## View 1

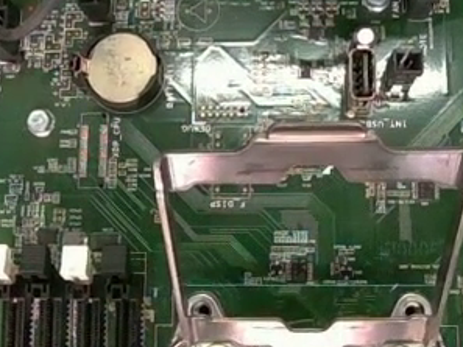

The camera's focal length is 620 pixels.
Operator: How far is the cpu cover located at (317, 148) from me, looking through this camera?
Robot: about 112 millimetres
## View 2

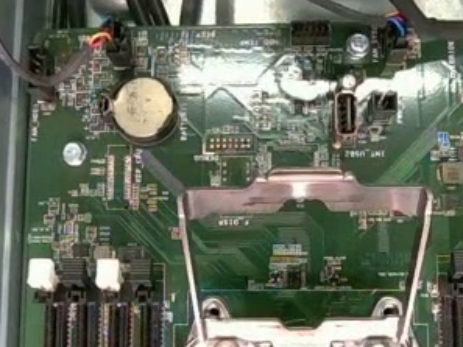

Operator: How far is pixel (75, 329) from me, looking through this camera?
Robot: about 193 millimetres
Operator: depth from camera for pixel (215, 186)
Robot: about 201 millimetres
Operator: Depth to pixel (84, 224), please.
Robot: about 203 millimetres
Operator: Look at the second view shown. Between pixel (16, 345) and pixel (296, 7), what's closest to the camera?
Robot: pixel (16, 345)
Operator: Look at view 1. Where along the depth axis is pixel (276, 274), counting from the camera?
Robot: about 164 millimetres
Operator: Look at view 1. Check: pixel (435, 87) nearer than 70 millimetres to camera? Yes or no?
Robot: no
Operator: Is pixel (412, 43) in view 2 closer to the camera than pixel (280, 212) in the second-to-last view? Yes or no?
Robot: no
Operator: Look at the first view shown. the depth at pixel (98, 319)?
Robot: about 161 millimetres
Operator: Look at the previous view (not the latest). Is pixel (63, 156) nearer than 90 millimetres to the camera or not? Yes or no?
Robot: no
